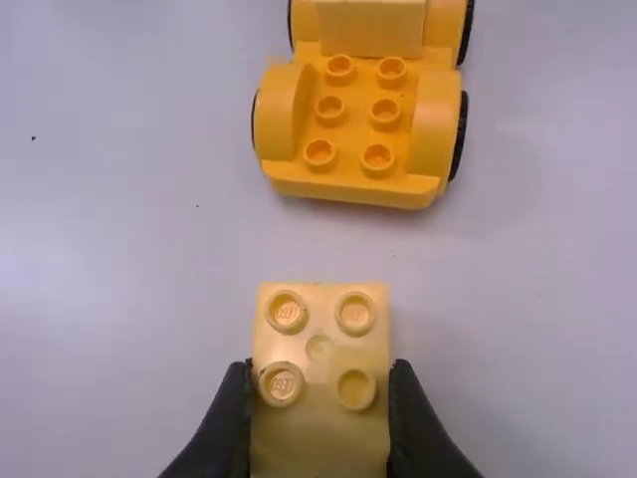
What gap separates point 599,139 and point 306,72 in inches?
3.78

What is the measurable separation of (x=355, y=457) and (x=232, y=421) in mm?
34

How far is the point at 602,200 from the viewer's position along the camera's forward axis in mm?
116

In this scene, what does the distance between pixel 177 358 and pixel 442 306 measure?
0.078m

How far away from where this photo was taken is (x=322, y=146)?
112 mm

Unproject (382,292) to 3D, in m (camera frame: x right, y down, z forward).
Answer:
(0.015, 0.012, 0.094)

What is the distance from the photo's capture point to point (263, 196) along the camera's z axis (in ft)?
0.434

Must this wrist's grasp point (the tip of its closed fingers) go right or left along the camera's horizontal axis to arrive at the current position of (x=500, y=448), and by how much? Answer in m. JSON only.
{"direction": "right", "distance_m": 0.044}

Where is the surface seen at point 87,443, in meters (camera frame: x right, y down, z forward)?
(-0.065, 0.056, 0.109)

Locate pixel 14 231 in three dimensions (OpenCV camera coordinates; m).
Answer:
(-0.111, -0.004, 0.140)

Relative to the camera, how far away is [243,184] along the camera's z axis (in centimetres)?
13.5

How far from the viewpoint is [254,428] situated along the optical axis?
0.064 meters

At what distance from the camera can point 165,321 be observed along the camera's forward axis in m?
0.120

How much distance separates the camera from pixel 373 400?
73 mm

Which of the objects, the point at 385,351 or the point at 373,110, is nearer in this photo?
the point at 385,351

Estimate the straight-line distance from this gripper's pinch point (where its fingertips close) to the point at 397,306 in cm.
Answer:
3.3

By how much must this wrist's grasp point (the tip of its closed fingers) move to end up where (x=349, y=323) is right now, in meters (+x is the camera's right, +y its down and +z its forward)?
(0.006, -0.016, -0.002)

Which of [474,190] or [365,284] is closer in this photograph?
[365,284]

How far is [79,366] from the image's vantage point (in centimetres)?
11.8

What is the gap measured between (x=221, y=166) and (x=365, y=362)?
0.286 feet

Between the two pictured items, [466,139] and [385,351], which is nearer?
[385,351]

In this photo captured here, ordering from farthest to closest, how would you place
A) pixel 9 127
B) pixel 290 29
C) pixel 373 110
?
pixel 9 127 > pixel 290 29 > pixel 373 110

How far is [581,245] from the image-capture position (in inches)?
4.41

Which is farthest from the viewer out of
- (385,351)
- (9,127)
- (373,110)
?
(9,127)

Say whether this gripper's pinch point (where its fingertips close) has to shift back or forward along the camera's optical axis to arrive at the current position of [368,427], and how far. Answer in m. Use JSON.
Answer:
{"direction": "back", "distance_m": 0.031}

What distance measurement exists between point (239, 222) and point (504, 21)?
4.99 inches

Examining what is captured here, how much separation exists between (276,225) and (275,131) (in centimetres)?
3.1
